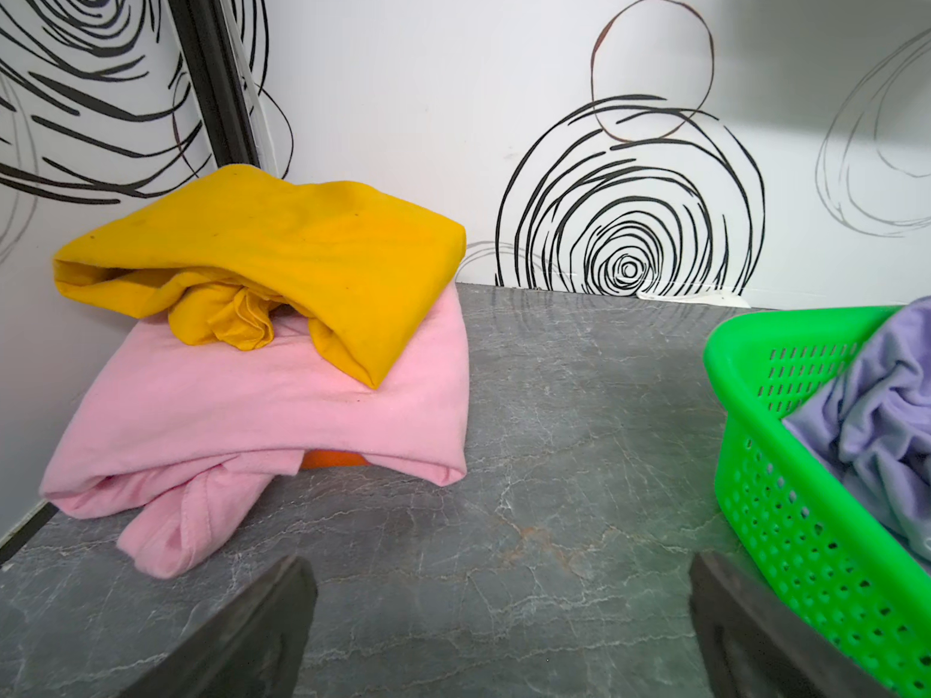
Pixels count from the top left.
With the cloth near [245, 242] as the reference, the green basket near [832, 561] lies to the right in the picture.
The vertical direction in the picture that takes the cloth near [245, 242] to the green basket near [832, 561] is down.
